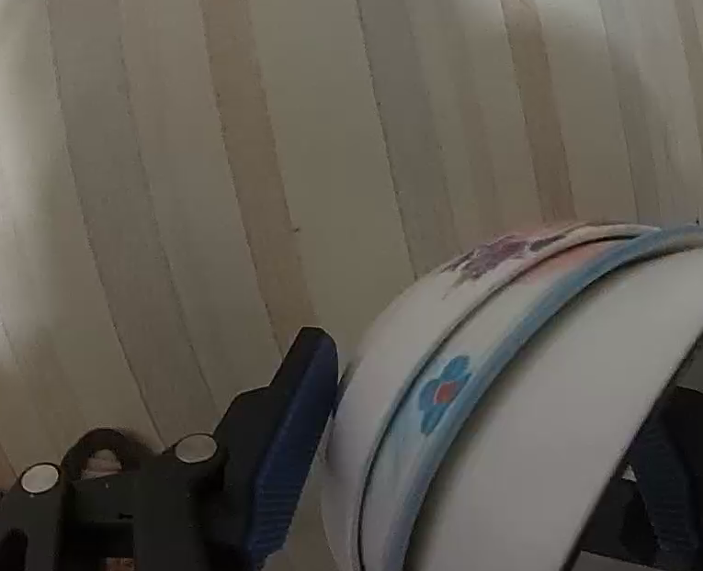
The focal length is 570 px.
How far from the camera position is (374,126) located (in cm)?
14.5

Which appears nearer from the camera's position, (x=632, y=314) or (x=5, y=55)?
(x=632, y=314)

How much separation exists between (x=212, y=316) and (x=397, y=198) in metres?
0.059

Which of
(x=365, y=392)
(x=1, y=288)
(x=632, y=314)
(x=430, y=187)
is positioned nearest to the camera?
(x=632, y=314)

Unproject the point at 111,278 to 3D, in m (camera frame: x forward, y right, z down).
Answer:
(0.134, -0.061, 0.000)

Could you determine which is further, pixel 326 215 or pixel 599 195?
pixel 599 195

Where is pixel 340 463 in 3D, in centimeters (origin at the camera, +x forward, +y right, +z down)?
(9.7, -0.3, 3.2)

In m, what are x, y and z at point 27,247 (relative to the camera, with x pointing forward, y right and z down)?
(0.125, -0.083, -0.006)

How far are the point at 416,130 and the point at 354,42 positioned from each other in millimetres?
30

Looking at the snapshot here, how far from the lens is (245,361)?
149mm

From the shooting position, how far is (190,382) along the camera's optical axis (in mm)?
145

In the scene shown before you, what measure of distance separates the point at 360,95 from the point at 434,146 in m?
0.026

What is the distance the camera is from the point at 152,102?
0.418 ft

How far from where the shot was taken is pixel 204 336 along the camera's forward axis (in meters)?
0.144

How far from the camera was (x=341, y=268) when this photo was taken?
0.151 meters

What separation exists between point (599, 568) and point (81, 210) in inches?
6.22

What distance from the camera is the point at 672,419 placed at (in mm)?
79

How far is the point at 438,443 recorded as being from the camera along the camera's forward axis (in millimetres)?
71

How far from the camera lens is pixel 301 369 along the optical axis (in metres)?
0.104

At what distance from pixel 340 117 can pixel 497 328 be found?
0.086 metres

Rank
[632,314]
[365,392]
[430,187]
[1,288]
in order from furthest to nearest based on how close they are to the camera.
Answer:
[430,187], [1,288], [365,392], [632,314]

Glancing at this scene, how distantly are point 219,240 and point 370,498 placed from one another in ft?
0.261

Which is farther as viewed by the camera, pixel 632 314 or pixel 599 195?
pixel 599 195
